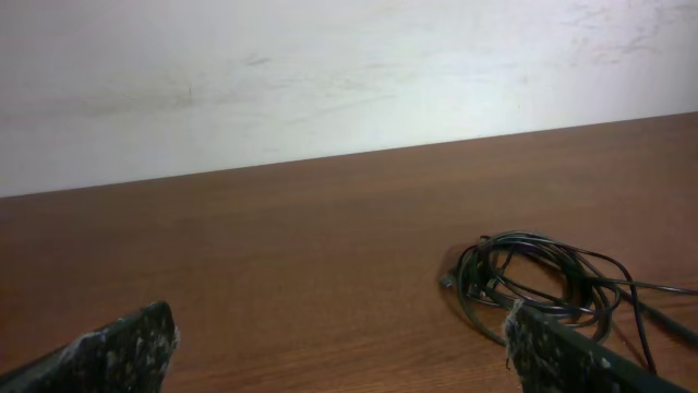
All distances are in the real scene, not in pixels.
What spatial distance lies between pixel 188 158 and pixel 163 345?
1.884ft

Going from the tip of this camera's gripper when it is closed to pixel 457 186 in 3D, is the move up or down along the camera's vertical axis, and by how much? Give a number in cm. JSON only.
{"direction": "up", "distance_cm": 4.9}

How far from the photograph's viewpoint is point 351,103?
599 millimetres

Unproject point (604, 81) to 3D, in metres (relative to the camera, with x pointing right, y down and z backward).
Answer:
(0.470, -0.213, -0.646)

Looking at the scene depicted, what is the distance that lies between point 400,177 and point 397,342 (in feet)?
0.982

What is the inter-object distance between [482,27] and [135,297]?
0.612 metres

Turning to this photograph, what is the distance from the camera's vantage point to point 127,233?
0.463 metres

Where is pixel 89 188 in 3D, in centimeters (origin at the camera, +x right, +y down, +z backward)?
(-43.7, -1.5, -59.0)

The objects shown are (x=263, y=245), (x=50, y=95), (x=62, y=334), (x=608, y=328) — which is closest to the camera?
(x=608, y=328)

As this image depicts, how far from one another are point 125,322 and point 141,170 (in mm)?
616

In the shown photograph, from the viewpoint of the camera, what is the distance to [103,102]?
54.4cm

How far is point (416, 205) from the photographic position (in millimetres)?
472

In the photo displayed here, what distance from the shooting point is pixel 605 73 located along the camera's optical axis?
25.16 inches

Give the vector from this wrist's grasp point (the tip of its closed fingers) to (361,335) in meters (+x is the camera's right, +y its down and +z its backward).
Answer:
(0.011, 0.083, -0.202)

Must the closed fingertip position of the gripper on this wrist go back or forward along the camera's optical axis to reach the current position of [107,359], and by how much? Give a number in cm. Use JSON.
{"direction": "back", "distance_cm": 2.7}

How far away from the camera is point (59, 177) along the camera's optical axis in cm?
58.9

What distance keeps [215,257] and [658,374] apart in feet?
1.341

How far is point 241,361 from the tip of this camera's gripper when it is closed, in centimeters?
22.8

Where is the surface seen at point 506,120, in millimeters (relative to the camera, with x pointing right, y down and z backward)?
(292, -142, -657)

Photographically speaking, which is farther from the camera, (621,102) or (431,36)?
(621,102)

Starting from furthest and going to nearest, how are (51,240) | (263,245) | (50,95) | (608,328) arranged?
(50,95) > (51,240) > (263,245) > (608,328)

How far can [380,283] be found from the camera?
349mm

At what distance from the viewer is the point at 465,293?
323mm

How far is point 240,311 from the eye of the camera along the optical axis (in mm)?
330

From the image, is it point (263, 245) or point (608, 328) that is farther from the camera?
point (263, 245)

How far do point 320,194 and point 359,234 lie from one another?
0.116 m

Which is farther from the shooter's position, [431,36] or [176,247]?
[431,36]
